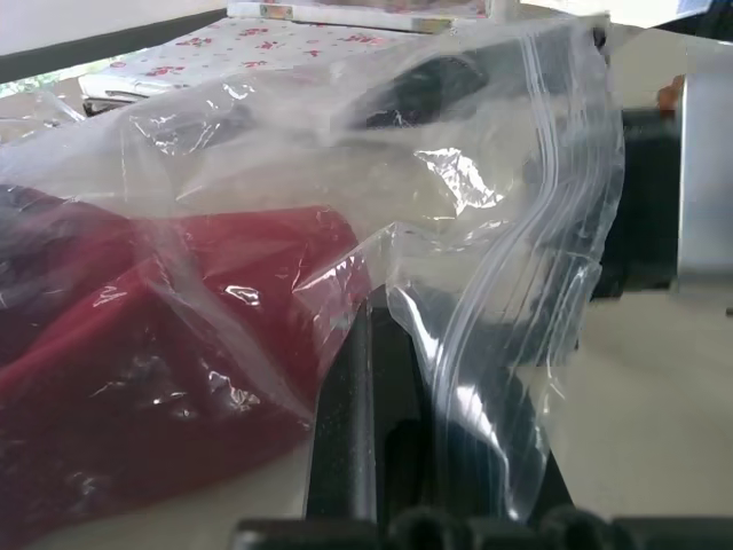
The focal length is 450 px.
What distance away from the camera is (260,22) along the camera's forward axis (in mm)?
498

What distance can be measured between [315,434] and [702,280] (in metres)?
0.086

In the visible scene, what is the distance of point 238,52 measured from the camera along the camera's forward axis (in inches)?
16.99

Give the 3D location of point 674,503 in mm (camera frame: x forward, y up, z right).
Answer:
(137, -71, 96)

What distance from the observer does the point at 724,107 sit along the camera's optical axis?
3.42 inches

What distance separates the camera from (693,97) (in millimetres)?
91

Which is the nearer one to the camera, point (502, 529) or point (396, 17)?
point (502, 529)

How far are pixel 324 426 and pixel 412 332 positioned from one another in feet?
0.066

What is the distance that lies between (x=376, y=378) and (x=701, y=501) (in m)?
0.138

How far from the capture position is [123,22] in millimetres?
524

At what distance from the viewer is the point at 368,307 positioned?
77 millimetres

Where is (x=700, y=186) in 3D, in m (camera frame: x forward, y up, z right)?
(0.089, 0.018, 0.068)

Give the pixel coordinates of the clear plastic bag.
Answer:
(481, 172)

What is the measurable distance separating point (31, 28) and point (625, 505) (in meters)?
0.633

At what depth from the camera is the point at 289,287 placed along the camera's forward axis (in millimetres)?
117

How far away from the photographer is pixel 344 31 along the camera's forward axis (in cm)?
47.3

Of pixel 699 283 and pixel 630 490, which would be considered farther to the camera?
pixel 630 490

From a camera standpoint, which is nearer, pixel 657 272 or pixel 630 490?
pixel 657 272
